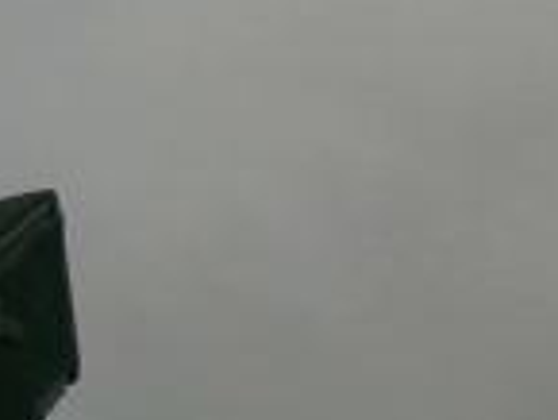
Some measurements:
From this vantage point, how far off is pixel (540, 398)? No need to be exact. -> 0.16 m.
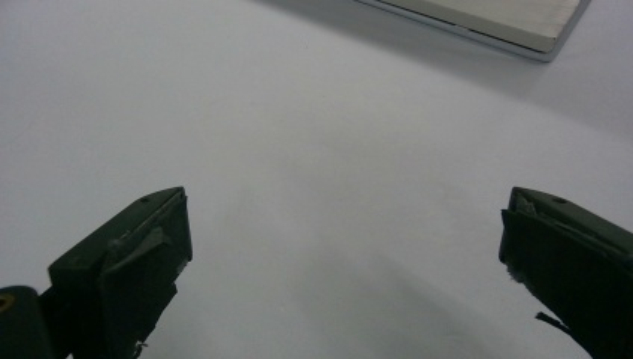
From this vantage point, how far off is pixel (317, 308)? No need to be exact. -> 0.13 m.
